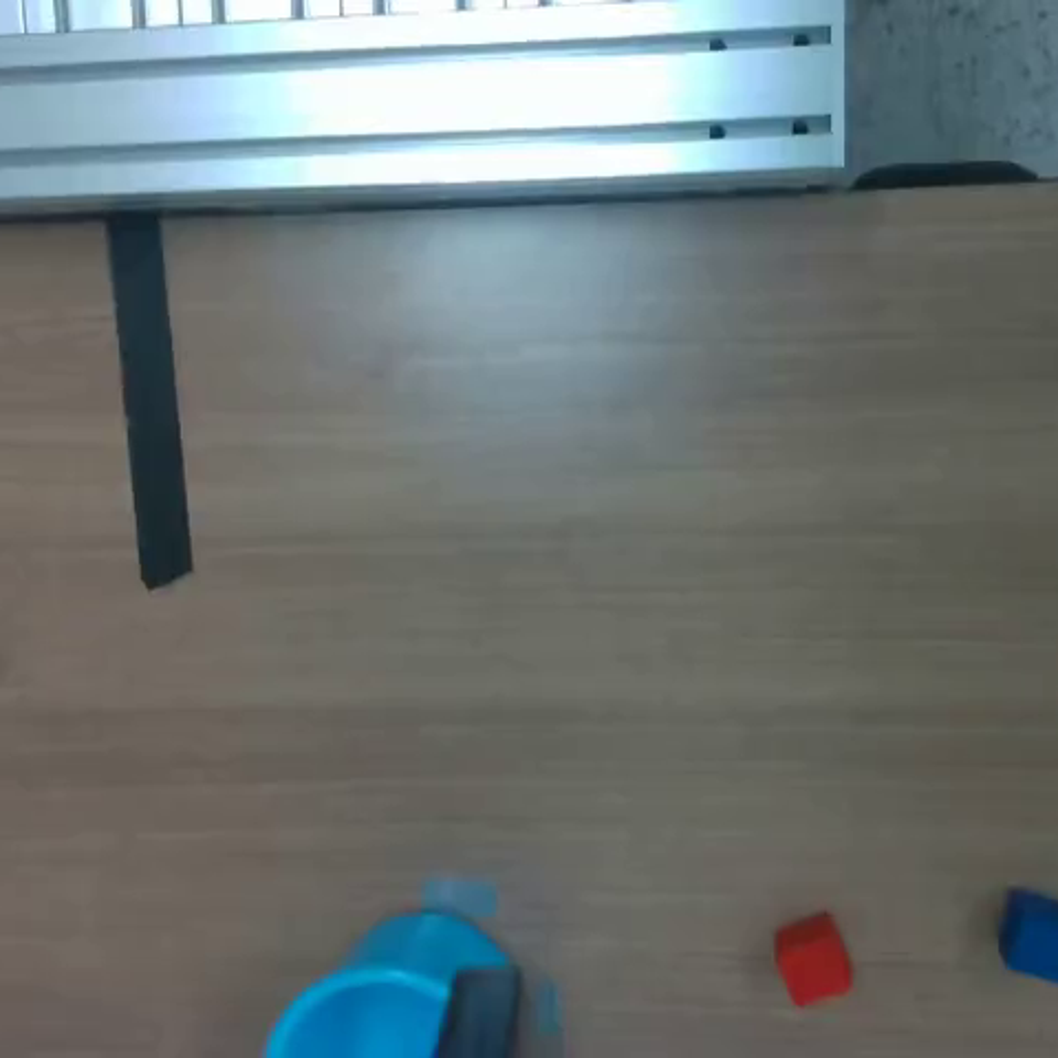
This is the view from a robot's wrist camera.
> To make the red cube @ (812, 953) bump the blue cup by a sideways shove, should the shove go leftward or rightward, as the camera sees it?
leftward
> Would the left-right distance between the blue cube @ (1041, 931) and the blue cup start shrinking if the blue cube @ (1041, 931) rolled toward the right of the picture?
no
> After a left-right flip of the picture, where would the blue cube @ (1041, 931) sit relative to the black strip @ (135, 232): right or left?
left
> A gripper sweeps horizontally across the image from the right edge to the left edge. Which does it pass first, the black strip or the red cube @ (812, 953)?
the red cube
